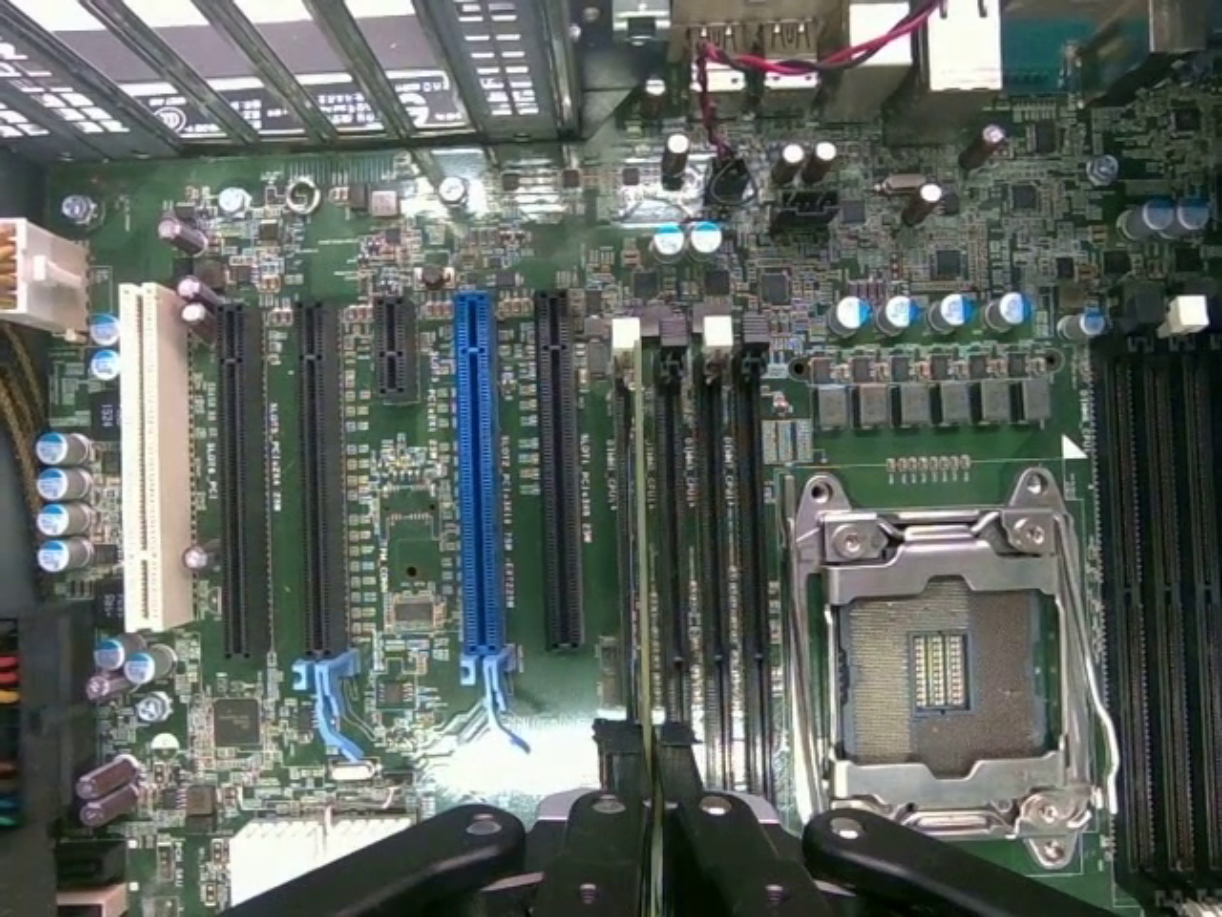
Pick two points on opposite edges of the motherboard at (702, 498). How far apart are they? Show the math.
Real span ≈ 27.3 cm
Edges: (43, 502), (1098, 497)
Apparent span = √((1098 − 43)² + (502 − 497)²) = 1055 px
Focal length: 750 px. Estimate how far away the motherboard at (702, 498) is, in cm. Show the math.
Distance from the camera = focal length × real span / apparent span = 750 × 27.3 / 1055 = 19.4 cm
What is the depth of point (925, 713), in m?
0.190
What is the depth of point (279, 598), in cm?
19.5
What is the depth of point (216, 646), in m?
0.196
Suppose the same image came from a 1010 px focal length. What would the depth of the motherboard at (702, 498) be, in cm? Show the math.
Distance from the camera = focal length × real span / apparent span = 1010 × 27.3 / 1055 = 26.1 cm
